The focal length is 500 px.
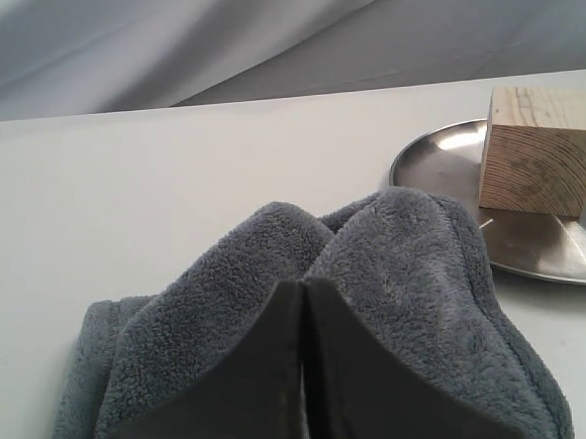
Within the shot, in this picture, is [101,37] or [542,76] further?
[101,37]

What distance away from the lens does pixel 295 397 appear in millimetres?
68

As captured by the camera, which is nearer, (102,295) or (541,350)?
(541,350)

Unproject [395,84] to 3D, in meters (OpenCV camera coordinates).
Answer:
(0.213, -0.282, 1.024)

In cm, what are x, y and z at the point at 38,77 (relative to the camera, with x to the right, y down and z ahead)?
(-48.8, -27.4, 96.3)

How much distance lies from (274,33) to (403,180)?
59.1cm

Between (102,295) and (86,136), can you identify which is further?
(86,136)

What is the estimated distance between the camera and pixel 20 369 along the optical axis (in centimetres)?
34.2

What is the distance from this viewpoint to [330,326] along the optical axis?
0.091 m

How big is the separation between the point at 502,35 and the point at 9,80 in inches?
37.88

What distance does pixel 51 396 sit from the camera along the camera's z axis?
32.1 cm

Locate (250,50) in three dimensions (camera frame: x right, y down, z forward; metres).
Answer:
(-0.084, -0.330, 0.965)

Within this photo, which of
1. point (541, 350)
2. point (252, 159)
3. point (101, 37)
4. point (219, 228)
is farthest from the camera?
point (101, 37)

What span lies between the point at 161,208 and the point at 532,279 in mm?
330

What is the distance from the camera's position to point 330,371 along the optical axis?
75mm

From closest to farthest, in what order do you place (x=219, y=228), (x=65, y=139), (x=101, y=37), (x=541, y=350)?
(x=541, y=350)
(x=219, y=228)
(x=65, y=139)
(x=101, y=37)

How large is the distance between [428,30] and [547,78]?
1.171 feet

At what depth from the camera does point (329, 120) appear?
61.0 centimetres

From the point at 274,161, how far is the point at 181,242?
151 mm

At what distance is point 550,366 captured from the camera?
294mm

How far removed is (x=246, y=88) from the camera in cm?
101.4

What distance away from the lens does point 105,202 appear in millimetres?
507
